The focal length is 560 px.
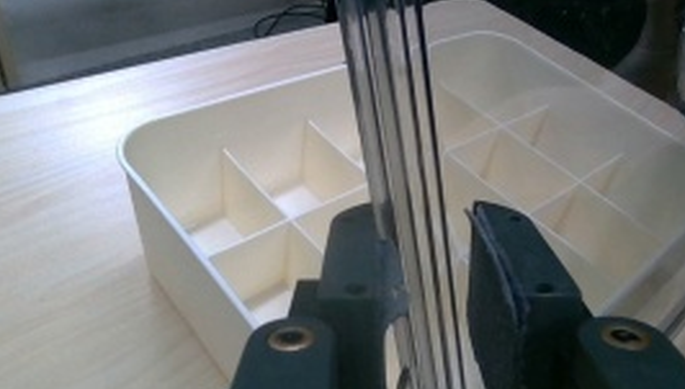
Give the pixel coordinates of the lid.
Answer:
[603,94]

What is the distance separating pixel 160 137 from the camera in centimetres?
27.5

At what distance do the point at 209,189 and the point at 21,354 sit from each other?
11.8 centimetres

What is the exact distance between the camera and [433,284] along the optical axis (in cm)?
8.9

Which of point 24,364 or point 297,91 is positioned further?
point 297,91

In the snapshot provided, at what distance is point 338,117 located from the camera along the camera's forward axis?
35.3cm

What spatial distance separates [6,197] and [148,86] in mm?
136

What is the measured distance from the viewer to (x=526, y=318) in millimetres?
74

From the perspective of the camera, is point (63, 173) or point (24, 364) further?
point (63, 173)

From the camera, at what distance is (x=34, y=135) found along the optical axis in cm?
36.1

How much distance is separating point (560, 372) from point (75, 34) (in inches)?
71.89

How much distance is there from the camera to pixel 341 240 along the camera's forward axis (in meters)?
0.092

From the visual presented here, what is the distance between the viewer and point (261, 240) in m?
0.266

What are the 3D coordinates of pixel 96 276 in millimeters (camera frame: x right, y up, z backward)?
(-125, -42, -290)

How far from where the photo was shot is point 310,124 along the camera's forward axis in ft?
1.097

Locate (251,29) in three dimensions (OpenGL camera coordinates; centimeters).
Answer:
(-29.6, 53.7, -186.5)

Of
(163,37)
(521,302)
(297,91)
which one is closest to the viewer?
(521,302)

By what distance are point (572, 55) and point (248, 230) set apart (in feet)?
0.657
